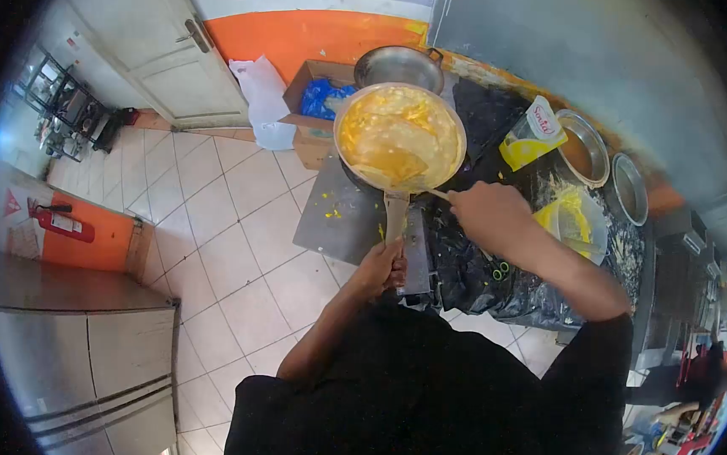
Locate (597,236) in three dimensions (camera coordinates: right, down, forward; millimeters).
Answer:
(596, 17, 460)

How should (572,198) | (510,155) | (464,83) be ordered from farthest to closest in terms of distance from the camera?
(464,83)
(510,155)
(572,198)

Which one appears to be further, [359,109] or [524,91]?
[524,91]

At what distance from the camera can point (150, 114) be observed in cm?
147.4

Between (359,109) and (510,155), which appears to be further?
(510,155)

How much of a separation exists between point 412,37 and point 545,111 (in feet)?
1.77

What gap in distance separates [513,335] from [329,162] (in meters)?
1.43

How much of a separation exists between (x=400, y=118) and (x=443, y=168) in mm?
157

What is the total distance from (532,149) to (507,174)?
0.467 feet

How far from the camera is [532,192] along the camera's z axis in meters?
0.73

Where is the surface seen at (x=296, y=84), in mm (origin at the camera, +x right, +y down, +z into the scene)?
(-309, -650, 1026)

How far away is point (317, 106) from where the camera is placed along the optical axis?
1.14m

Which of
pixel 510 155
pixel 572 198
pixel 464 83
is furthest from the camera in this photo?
pixel 464 83

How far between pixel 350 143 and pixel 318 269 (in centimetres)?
108.3

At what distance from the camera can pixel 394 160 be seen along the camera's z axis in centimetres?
56.2

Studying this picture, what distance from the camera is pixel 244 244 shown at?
154.7cm

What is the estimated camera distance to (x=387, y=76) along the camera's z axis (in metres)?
0.75

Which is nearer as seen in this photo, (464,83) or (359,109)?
(359,109)

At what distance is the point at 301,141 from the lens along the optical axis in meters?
1.31

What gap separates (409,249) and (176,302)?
1.55 metres

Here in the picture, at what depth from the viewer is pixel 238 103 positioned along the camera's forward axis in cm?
124.9

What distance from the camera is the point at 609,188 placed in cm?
72.2

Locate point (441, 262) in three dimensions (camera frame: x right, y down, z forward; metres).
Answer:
(0.214, 0.098, 0.693)
